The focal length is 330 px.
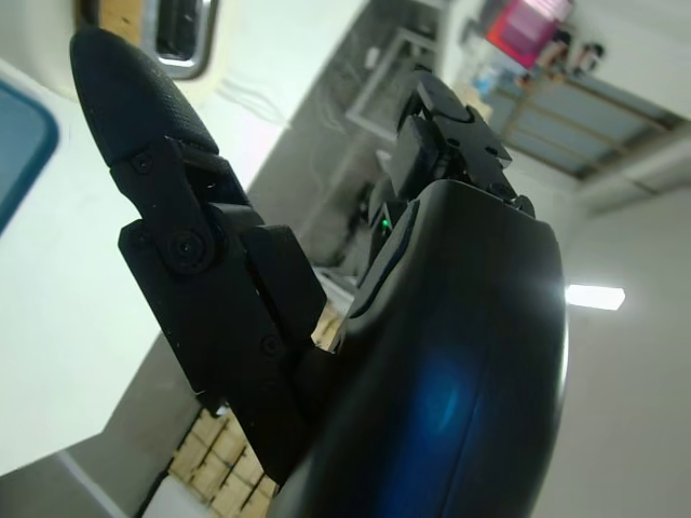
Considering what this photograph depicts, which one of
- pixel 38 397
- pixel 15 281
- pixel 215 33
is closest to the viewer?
pixel 215 33

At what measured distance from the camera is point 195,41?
0.215m

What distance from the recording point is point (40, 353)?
441 millimetres

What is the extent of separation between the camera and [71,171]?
0.343 metres

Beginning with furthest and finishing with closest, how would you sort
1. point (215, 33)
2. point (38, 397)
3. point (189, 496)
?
point (189, 496) > point (38, 397) > point (215, 33)

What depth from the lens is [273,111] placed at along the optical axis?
57.0cm

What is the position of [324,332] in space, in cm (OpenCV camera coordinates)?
(-13.4, 88.4, 370.4)

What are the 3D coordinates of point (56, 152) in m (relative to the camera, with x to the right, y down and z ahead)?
(-0.278, -0.102, 0.319)

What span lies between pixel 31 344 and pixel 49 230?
179 millimetres

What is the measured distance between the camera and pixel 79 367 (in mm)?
521

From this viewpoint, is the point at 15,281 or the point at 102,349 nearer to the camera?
the point at 15,281

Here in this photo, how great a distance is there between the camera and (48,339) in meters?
0.440

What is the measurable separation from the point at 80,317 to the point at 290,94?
0.490 meters

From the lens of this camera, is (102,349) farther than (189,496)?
No

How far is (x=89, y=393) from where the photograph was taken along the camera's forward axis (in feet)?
1.884

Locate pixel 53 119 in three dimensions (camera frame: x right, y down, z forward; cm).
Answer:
(-26.3, -12.6, 29.7)

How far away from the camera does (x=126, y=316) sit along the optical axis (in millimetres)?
550

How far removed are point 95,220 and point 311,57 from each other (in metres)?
0.435

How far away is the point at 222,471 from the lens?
3296 millimetres

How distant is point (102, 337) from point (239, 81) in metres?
0.457

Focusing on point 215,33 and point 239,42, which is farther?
point 239,42

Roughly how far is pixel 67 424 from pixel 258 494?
3.375 meters

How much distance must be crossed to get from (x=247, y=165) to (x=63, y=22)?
455 mm
